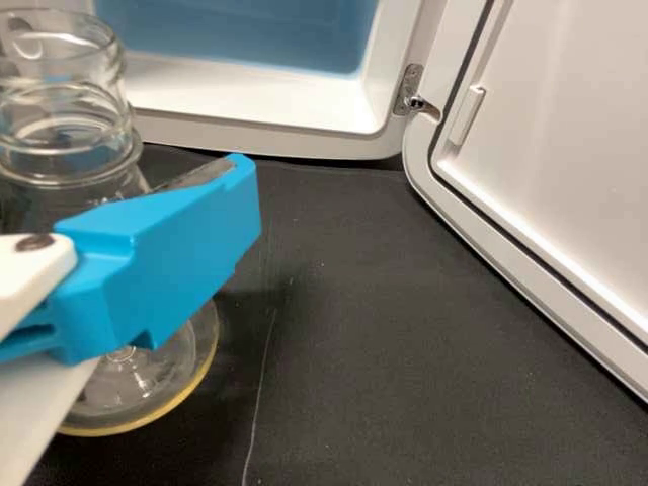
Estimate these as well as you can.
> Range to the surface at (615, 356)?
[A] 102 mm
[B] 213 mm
B
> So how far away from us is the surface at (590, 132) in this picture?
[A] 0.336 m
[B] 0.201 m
B
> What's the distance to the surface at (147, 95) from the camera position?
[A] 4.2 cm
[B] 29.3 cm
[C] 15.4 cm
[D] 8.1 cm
B
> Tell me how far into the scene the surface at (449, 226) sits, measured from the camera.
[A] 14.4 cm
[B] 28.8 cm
B
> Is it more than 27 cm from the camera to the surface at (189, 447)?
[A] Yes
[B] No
B
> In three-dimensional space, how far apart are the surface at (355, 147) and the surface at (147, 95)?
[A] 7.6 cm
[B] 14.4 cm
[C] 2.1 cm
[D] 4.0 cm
B
